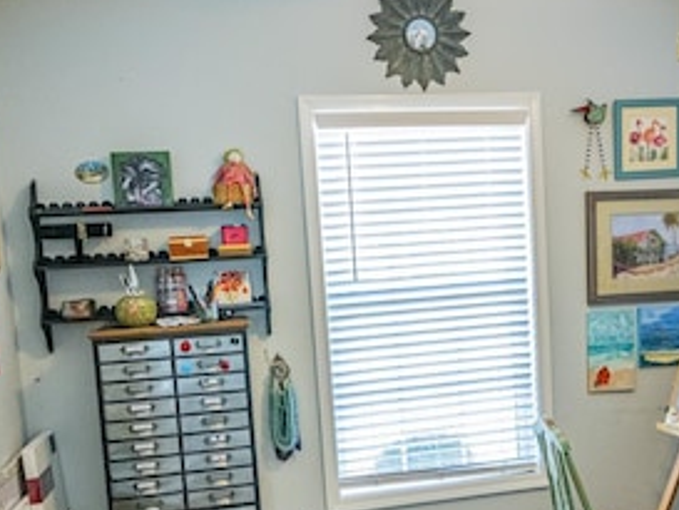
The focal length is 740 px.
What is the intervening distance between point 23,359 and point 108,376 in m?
0.45

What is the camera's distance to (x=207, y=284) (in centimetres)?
293

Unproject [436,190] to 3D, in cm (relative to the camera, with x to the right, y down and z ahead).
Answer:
(41, -26, 312)

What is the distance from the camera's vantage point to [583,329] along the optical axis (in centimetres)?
318

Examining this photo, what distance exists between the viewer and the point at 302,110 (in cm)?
299

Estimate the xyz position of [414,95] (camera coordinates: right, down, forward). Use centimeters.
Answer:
(31, -63, 307)

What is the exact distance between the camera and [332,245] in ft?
10.0

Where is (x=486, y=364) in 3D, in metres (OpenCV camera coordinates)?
(0.64, 0.48, 3.17)

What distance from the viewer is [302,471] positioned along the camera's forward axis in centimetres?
299

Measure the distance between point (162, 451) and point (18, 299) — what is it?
2.63 ft

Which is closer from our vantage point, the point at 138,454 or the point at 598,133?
the point at 138,454

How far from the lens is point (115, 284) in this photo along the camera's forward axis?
9.50ft

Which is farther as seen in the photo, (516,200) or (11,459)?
(516,200)

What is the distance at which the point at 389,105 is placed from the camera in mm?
3050

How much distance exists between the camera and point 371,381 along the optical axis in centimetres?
309

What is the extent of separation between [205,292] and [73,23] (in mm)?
1084

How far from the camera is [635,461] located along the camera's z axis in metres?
3.22

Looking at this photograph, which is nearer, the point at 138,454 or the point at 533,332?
the point at 138,454

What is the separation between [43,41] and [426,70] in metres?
1.44

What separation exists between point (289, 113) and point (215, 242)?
583mm

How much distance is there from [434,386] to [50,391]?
1.54 m
